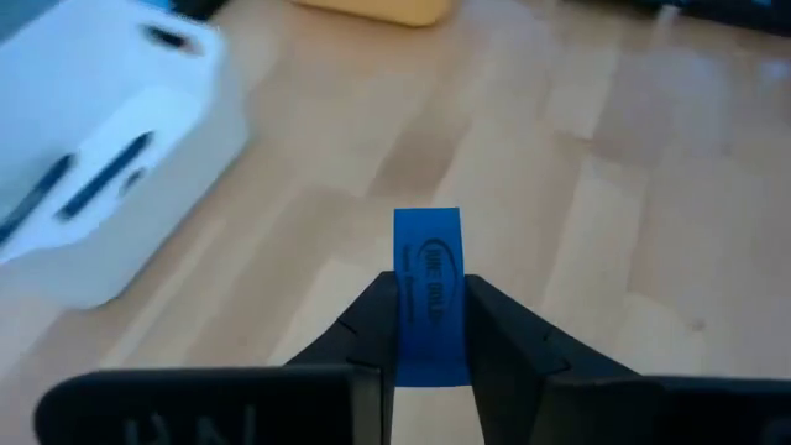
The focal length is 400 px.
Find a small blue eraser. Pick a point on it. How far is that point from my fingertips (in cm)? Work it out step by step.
Where the fingertips would meet: pixel (436, 296), depth ≈ 11.0 cm
Small blue eraser: pixel (428, 247), depth ≈ 11.5 cm
Forward = object depth - fingertip depth = 11.5 - 11.0 = 0.5 cm
Right of the fingertips ≈ -0.2 cm
Down from the fingertips ≈ -1.3 cm
Total distance = sqrt(forward^2 + right^2 + down^2) = sqrt(0.5^2 + (-0.2)^2 + (-1.3)^2) = 1.4 cm
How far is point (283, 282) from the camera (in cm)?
26.7
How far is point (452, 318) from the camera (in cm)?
10.6
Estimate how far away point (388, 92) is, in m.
0.346
